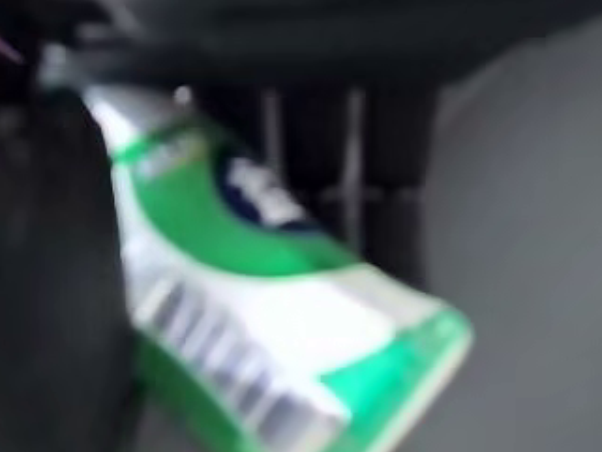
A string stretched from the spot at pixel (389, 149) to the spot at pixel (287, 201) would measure 0.03 meters.
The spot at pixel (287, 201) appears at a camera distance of 0.10 meters.
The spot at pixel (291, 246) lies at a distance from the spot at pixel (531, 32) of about 0.05 meters.
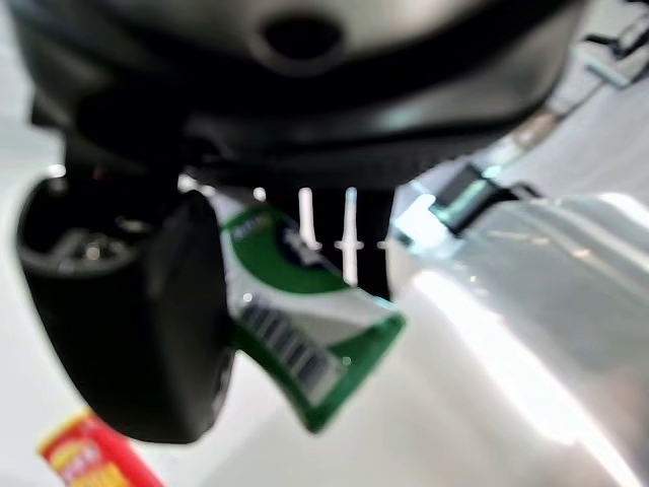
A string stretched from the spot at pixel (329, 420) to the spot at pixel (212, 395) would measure 0.03 meters.
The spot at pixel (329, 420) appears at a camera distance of 0.07 meters.
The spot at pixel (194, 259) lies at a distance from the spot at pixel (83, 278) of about 0.02 meters.
